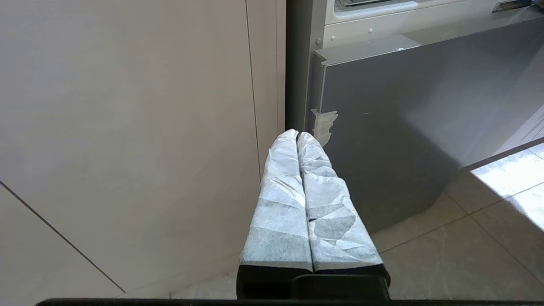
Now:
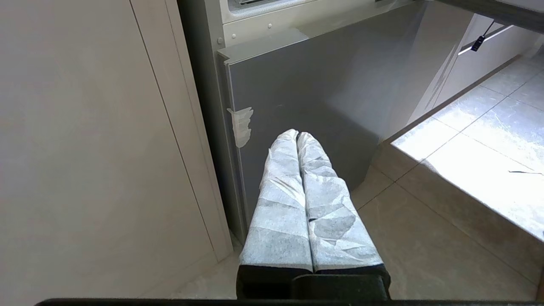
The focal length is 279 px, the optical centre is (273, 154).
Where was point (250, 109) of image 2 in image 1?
[335, 113]
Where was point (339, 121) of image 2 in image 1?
[422, 138]
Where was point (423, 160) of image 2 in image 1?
[509, 197]
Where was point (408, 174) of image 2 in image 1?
[487, 209]
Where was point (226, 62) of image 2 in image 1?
[323, 63]
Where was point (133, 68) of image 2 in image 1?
[234, 59]
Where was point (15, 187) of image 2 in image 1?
[120, 151]
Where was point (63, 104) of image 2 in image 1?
[171, 85]
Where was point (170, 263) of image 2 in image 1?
[224, 246]
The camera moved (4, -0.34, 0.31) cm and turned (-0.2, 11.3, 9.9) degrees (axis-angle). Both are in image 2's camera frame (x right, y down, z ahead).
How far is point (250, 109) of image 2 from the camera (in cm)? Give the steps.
Match in image 1: (335, 113)
Lens distortion: small
Without the rotation = (335, 113) rotated by (0.2, -11.3, -9.9) degrees = (271, 108)
Parallax in x = 271 - 250 = 21 px
Pixels from centre = 271 - 273 = -2 px
Depth = (focal length * move right - pixels from centre * move ahead) / parallax = (279 * 4 - (-2) * 0.31) / 21 = (1116 - (-0.62)) / 21 = 1116.62 / 21 = 53.2 cm
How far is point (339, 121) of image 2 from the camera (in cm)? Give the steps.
Match in image 1: (422, 138)
Lens distortion: small
Without the rotation = (422, 138) rotated by (0.2, -11.3, -9.9) degrees = (353, 119)
Parallax in x = 353 - 339 = 14 px
Pixels from centre = 353 - 273 = 80 px
Depth = (focal length * move right - pixels from centre * move ahead) / parallax = (279 * 4 - 80 * 0.31) / 14 = (1116 - 24.8) / 14 = 1091.2 / 14 = 77.9 cm
